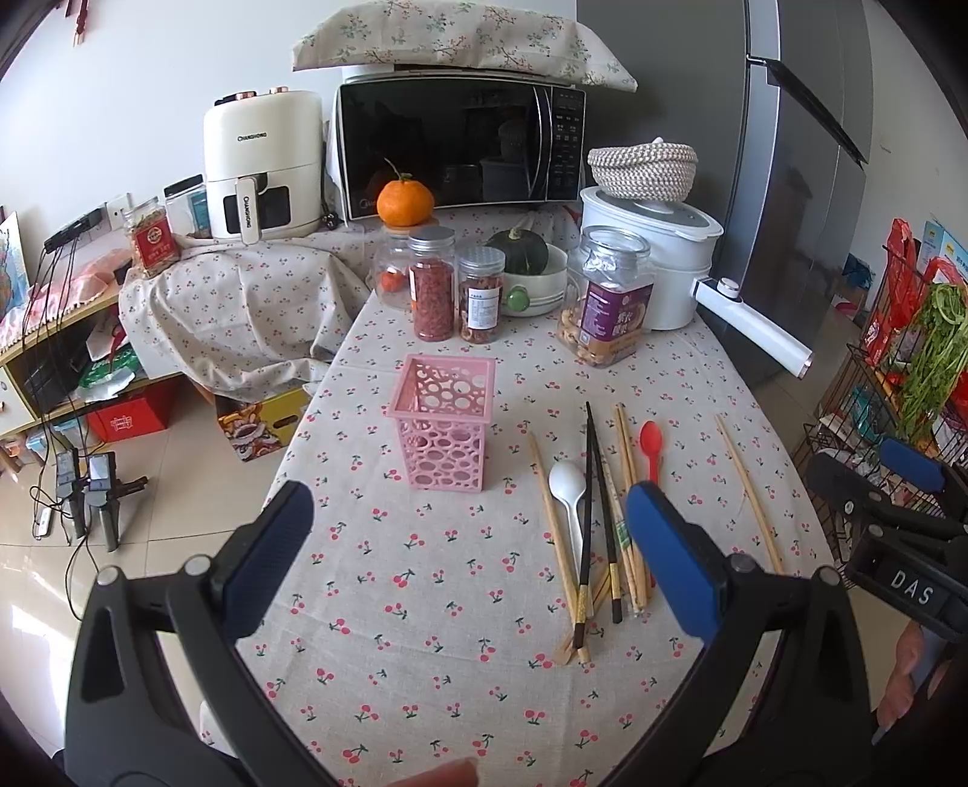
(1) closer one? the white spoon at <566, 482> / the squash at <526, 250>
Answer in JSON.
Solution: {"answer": "white spoon"}
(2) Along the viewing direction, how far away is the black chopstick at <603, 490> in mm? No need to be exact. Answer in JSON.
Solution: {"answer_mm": 317}
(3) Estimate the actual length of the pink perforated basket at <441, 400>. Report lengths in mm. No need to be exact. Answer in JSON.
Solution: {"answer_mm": 119}
